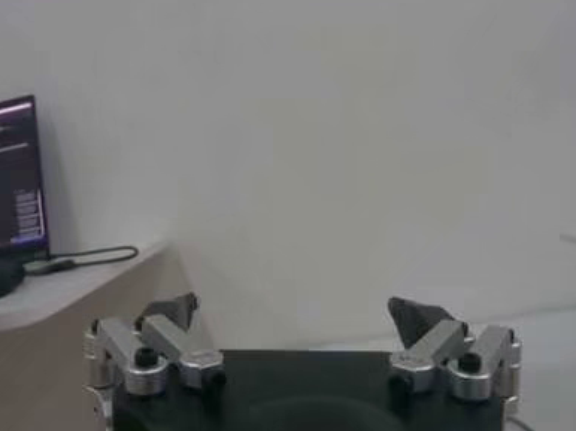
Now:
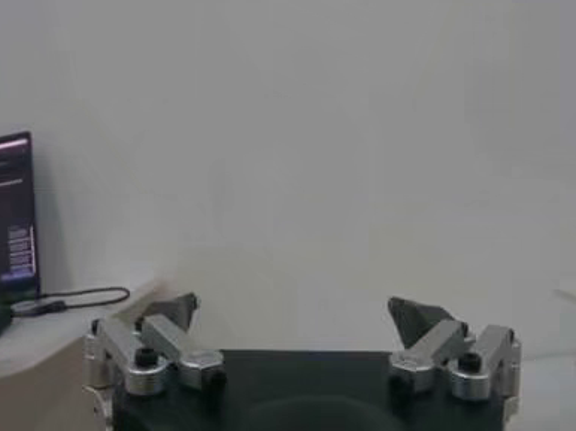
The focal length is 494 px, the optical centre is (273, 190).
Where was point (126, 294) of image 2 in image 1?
[134, 252]
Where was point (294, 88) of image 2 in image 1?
[298, 46]
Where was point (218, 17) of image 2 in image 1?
out of view
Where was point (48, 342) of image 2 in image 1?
[59, 295]
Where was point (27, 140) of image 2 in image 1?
[31, 104]
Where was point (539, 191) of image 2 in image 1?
[546, 147]
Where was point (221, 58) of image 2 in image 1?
[224, 17]
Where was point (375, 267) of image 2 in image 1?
[380, 225]
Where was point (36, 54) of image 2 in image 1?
[36, 16]
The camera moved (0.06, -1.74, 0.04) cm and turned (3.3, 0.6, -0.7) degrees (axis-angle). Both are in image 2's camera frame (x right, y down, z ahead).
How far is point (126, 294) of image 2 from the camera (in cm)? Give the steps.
Match in image 1: (134, 252)
Lens distortion: small
With the camera's turn undone = (134, 252) rotated by (-3.3, -0.6, 0.7) degrees = (126, 280)
Shift in y = 280 - 294 = -14 px
Pixels from centre = 280 - 190 = 90 px
Depth = (focal length * move down - pixels from centre * move ahead) / shift = (494 * (-1.74) - 90 * 0.04) / (-14) = (-859.56 - 3.6) / (-14) = -863.16 / (-14) = 61.7 cm
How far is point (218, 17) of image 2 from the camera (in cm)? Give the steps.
Match in image 1: out of view, so can't triangulate
Estimated depth ≈ 77.8 cm
